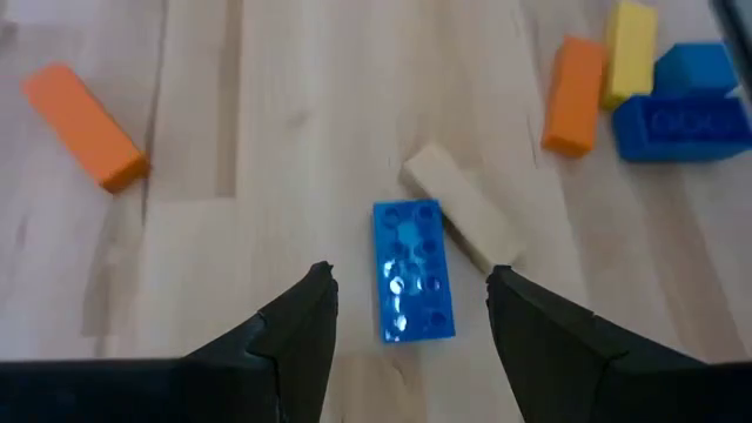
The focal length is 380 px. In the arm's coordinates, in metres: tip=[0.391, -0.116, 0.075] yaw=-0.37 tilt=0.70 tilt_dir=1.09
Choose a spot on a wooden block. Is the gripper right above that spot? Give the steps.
Wooden block: pixel (462, 223)
Where the gripper would land: (389, 306)
Offset right in the picture ≈ 0.038 m
Offset up in the picture ≈ 0.041 m
Picture right, in the arm's axes = (cos(yaw), sin(yaw)) = (cos(-0.37), sin(-0.37)) = (0.932, -0.362)
Picture up, in the arm's axes = (-sin(yaw), cos(yaw)) = (0.362, 0.932)
Move = offset right * picture right + offset up * picture up = 0.038 * (0.932, -0.362) + 0.041 * (0.362, 0.932) = (0.050, 0.024) m
Target = tip + move = (0.391, -0.116) + (0.050, 0.024) = (0.441, -0.092) m
Length of the move = sqrt(0.050^2 + 0.024^2) = 0.055 m
Lined up (within 0.02 m)? 0.055 >= 0.02, so no
